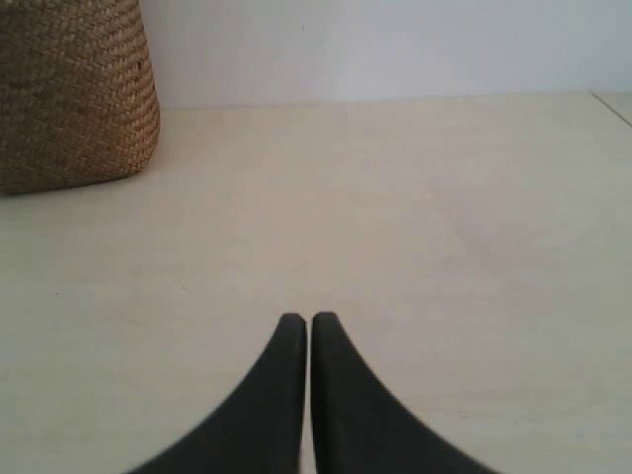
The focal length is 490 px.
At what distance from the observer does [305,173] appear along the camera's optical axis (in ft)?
1.658

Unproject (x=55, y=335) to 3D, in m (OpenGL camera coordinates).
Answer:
(-0.182, -0.085, -0.346)

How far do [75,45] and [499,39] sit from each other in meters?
0.468

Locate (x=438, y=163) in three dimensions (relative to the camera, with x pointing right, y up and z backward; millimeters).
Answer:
(130, 54, -509)

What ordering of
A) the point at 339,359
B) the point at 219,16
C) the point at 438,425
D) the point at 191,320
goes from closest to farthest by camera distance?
the point at 339,359 → the point at 438,425 → the point at 191,320 → the point at 219,16

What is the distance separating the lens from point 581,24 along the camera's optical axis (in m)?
0.585

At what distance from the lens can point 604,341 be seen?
321 millimetres

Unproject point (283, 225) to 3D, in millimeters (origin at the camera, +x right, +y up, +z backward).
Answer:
(-28, -9, -436)

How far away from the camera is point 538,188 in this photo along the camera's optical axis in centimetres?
46.4

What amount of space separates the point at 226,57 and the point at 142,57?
133mm

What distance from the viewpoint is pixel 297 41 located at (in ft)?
1.960

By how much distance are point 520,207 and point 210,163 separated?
316 millimetres

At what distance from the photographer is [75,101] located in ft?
1.455

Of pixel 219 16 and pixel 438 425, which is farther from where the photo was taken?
pixel 219 16

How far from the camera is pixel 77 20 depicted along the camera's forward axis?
41.4 centimetres

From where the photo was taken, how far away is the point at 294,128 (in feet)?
1.931

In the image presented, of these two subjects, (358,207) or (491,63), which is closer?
(358,207)

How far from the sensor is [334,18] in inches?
22.83

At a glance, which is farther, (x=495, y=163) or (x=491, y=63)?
(x=491, y=63)

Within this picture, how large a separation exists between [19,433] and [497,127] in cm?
52.6

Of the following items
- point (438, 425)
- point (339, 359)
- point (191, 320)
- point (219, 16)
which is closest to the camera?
point (339, 359)

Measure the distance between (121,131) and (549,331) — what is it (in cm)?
41.2

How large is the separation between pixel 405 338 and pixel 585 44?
0.481 metres
